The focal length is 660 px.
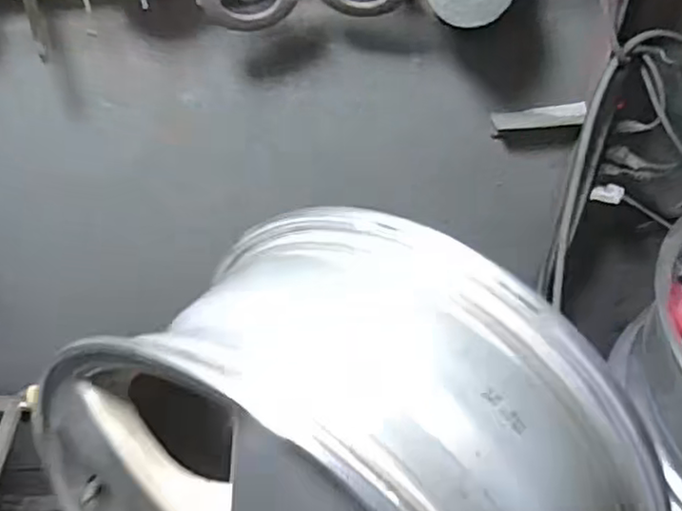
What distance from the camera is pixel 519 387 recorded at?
0.390 meters

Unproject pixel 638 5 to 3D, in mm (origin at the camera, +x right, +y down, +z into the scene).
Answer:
(329, -277, 717)

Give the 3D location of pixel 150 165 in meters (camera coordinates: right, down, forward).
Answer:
(-0.238, -0.113, 0.823)

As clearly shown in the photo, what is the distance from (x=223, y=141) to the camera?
0.821 m

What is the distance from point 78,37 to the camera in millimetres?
722

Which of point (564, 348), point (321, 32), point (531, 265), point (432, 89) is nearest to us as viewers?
point (564, 348)

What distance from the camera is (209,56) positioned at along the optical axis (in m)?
0.744

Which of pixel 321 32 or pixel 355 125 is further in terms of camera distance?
pixel 355 125

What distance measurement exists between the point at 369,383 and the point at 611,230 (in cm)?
90.1

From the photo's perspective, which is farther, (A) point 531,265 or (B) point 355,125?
(A) point 531,265

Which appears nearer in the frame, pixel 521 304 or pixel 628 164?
pixel 521 304

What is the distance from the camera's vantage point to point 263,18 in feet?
2.137

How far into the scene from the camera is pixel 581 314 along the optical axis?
1.193 meters

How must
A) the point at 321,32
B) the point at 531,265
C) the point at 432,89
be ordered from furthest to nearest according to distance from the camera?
1. the point at 531,265
2. the point at 432,89
3. the point at 321,32

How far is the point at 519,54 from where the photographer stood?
76.7 cm

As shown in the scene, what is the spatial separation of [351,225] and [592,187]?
1.821ft

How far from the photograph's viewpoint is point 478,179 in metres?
0.882

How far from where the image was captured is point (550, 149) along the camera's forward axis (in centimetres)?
85.0

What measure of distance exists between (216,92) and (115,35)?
0.125 metres

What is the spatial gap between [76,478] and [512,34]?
2.072 feet

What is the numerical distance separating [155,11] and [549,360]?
547mm

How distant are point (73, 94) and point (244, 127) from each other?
0.658ft

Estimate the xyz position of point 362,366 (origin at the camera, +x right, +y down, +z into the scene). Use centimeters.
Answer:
(1.3, 6.6, 39.6)
